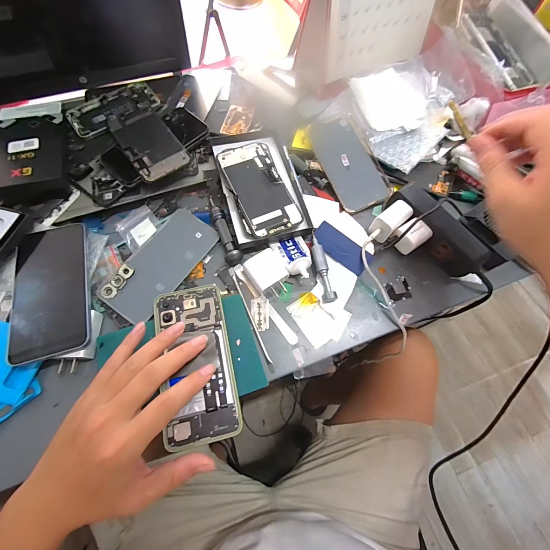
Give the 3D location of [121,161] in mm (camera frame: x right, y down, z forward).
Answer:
(-209, -155, 357)

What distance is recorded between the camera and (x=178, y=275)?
13.39 inches

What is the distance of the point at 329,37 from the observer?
1.327 feet

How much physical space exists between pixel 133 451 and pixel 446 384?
1083mm

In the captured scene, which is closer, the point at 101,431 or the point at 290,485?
the point at 101,431

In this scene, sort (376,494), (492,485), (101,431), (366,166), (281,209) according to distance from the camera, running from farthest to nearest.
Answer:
(492,485), (376,494), (366,166), (281,209), (101,431)

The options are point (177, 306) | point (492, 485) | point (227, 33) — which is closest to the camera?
point (177, 306)

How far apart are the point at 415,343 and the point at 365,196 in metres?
0.327

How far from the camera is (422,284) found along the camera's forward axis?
364 mm

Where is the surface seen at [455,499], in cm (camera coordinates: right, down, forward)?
(56.0, 69.2, 90.4)

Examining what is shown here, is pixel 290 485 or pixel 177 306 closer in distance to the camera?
pixel 177 306

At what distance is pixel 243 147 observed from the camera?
38.9 cm

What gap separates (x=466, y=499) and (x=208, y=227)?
1.151 meters

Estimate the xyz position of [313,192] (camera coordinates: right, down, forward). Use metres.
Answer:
(0.055, -0.122, 0.397)

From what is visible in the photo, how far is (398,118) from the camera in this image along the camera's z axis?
40.1 cm

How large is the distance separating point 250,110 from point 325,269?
0.957 ft

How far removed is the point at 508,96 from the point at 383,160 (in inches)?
7.69

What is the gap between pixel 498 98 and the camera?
0.397 m

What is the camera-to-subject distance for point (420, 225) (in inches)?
13.78

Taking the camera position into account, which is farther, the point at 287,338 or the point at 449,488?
the point at 449,488

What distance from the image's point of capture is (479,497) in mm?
896

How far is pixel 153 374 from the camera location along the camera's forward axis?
24.3 centimetres

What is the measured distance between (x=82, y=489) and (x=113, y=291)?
0.611 feet
